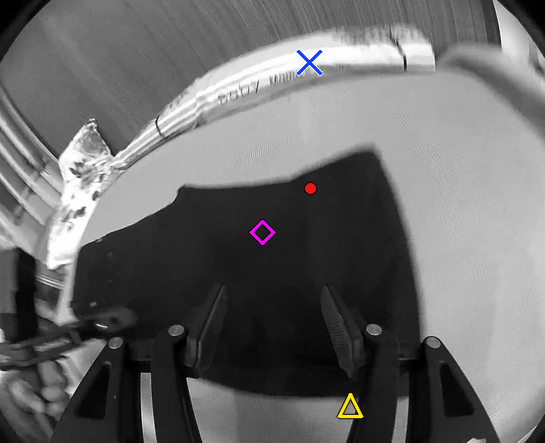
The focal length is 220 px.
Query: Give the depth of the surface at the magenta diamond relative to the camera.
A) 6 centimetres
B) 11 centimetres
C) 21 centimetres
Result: C
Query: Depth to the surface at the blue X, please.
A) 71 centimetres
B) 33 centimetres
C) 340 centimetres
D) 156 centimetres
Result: B
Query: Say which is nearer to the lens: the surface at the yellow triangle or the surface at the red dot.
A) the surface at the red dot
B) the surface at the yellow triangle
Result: B
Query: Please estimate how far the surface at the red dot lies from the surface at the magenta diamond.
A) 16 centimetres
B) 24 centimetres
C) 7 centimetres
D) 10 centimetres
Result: C
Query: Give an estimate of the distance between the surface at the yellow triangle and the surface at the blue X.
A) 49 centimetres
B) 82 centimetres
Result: A
